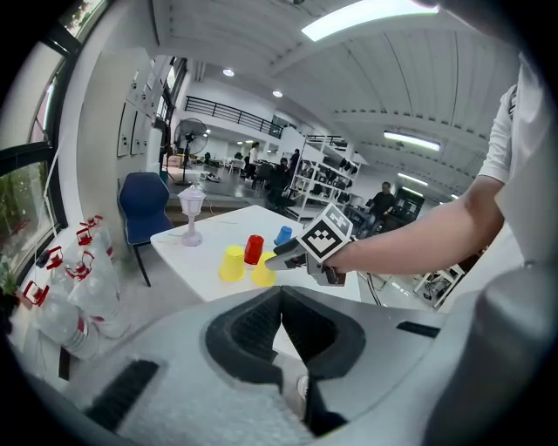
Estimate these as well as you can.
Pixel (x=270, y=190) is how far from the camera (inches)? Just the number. 104.7
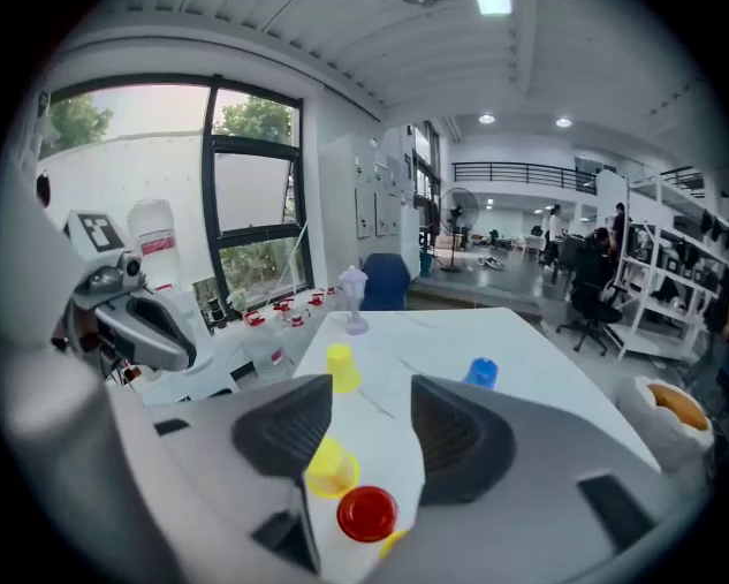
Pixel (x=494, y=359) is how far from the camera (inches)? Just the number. 13.7
